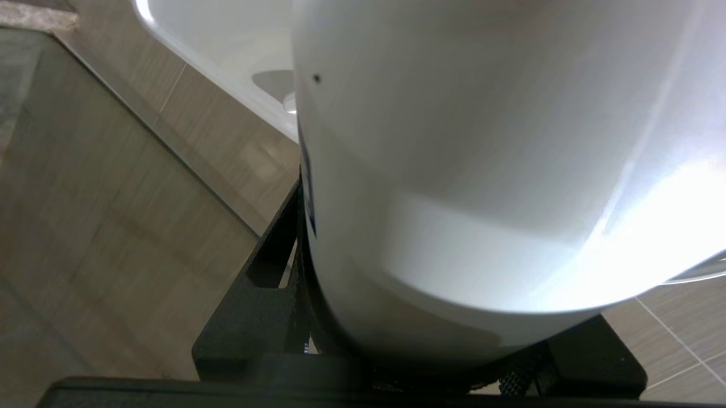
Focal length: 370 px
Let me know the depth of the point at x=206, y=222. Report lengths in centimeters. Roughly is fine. 70 cm
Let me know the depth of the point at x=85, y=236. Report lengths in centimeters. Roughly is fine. 80 cm
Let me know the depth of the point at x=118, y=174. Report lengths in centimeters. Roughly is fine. 72 cm
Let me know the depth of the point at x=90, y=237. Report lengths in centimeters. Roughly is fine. 80 cm
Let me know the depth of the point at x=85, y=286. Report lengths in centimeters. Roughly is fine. 86 cm
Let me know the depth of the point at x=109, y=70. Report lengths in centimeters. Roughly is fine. 67 cm
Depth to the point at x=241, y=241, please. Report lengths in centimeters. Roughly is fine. 69 cm
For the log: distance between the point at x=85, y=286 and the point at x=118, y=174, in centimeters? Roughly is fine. 34 cm
